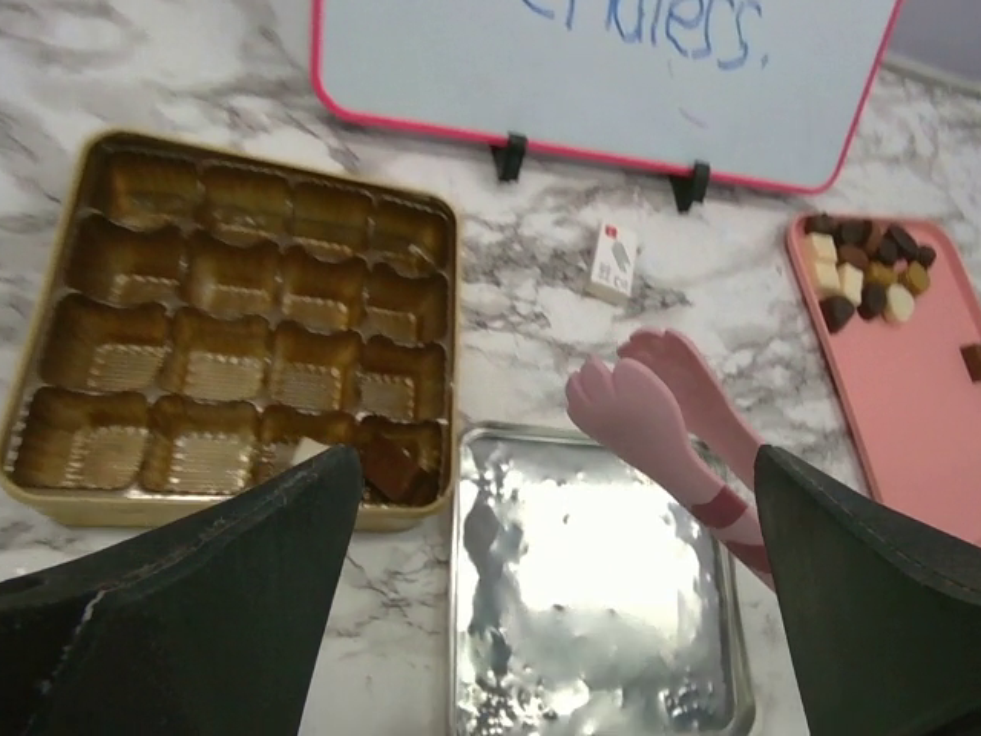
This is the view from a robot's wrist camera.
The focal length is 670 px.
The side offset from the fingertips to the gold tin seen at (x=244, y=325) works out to 160 mm to the left.
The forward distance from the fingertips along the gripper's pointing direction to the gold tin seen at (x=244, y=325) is 148 mm.
